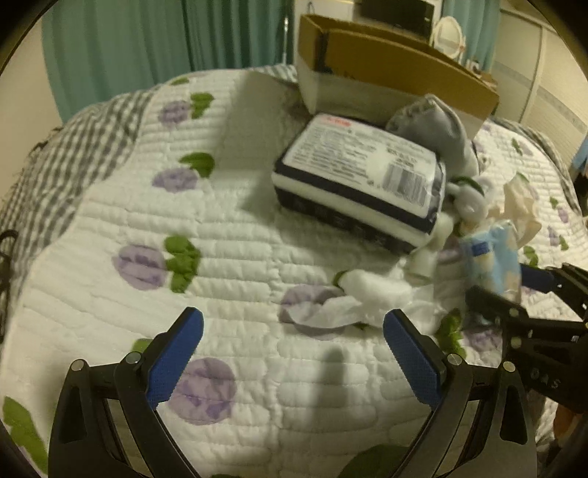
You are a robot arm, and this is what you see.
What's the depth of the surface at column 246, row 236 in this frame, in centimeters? About 15.8 cm.
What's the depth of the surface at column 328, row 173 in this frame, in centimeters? About 13.4 cm.
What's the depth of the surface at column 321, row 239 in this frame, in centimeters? About 16.2 cm.
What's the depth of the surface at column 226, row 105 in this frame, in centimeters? About 21.2 cm.
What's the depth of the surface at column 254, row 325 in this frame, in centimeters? About 13.6 cm.
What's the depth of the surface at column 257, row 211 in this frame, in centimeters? About 16.9 cm.
